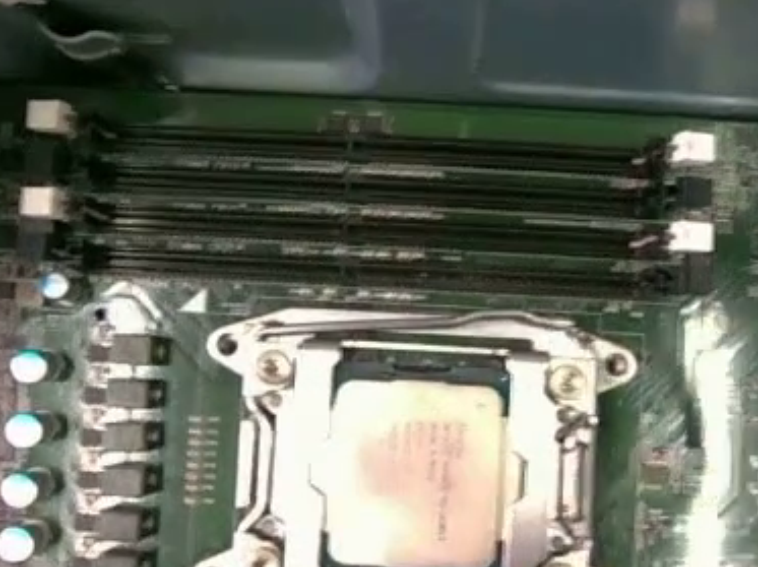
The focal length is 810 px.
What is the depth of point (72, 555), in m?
0.192
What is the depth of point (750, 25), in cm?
15.7
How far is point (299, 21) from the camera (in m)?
0.171
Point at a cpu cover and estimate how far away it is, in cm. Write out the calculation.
Pixel: (557, 454)
Opposite edges: (239, 465), (592, 480)
Size in the image = √((592 − 239)² + (480 − 465)²) = 353 px
Physical size ≈ 8.3 cm
Distance = focal length × physical size / size in the image = 810 × 8.3 / 353 = 19.0 cm
